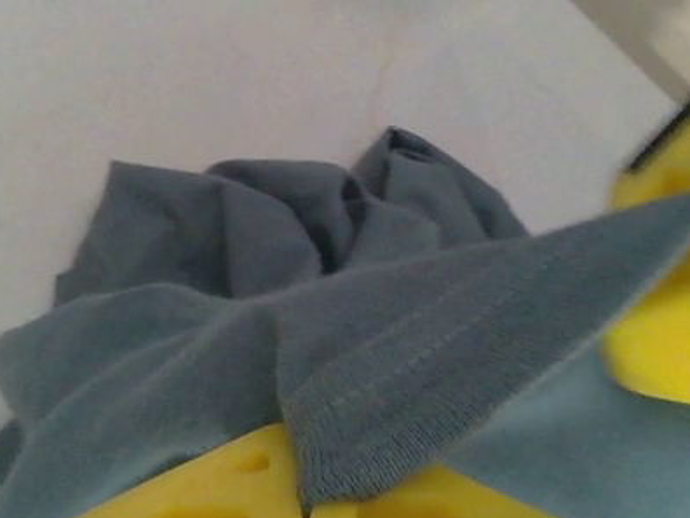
> Which one is closer to the lens, point (236, 464) or point (563, 175), in this image?
point (236, 464)
> Give the depth of point (389, 471) relative to the camera. Report lengths in metres.
~0.077 m
> does point (384, 386) exceed 0.036 m in distance from the camera
yes
> Can you tell me which is farther away, point (375, 372) or point (481, 184)?
point (481, 184)
> What distance separates point (155, 157) from the camera in metres?
~0.369 m
